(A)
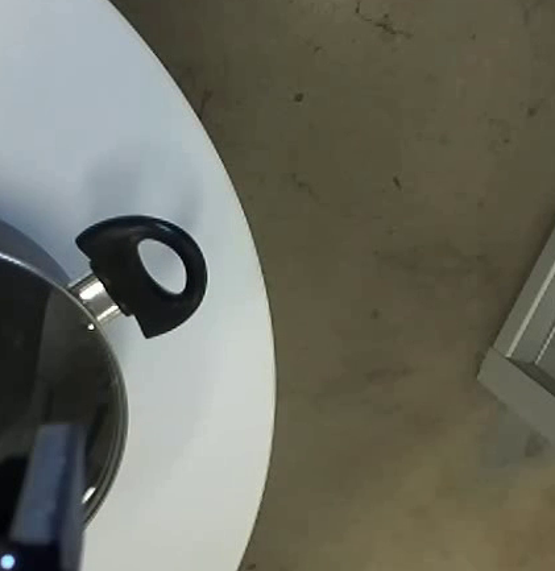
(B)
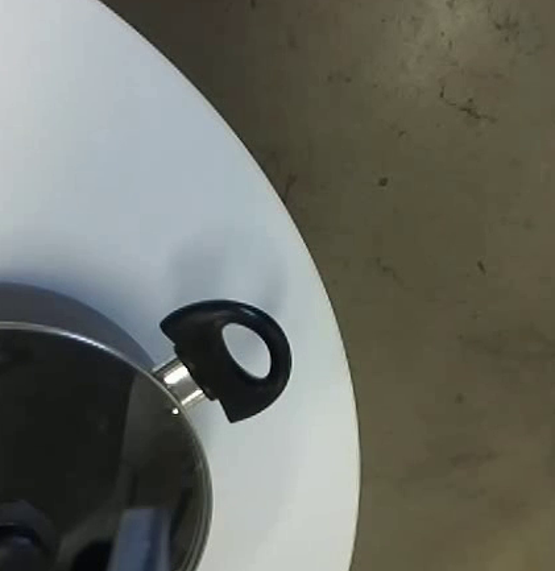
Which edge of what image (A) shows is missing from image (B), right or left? right
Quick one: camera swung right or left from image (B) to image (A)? right
